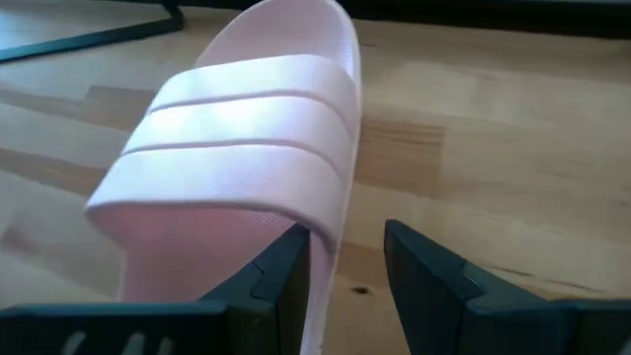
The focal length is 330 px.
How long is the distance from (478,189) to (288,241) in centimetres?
10.1

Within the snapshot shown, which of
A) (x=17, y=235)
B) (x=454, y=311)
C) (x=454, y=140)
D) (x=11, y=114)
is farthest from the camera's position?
(x=11, y=114)

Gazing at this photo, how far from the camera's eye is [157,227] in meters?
0.119

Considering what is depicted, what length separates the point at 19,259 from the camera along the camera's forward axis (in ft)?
0.603

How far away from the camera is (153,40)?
0.224 metres

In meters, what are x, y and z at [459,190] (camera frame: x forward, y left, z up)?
(0.148, -0.065, -0.006)

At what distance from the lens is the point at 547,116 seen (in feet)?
0.498

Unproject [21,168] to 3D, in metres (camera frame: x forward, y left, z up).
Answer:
(0.207, 0.184, 0.005)

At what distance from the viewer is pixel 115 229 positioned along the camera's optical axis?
120 millimetres

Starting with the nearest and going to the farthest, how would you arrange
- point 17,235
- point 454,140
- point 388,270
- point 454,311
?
point 454,311 → point 388,270 → point 454,140 → point 17,235

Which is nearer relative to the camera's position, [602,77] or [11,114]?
[602,77]

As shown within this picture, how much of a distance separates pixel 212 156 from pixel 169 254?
45mm

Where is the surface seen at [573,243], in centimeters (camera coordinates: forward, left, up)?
(13.1, -10.5, -2.7)

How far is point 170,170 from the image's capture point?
0.109 metres

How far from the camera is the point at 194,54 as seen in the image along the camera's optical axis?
0.696 feet

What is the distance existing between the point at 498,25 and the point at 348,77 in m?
0.100

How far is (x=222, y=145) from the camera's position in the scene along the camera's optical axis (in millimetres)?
110

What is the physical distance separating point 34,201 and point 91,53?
0.355 feet

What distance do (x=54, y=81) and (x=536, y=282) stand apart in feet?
1.011

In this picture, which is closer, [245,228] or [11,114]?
[245,228]

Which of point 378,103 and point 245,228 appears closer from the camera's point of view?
point 245,228

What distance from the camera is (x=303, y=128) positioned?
11.1 cm

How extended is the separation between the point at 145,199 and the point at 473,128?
0.473 feet
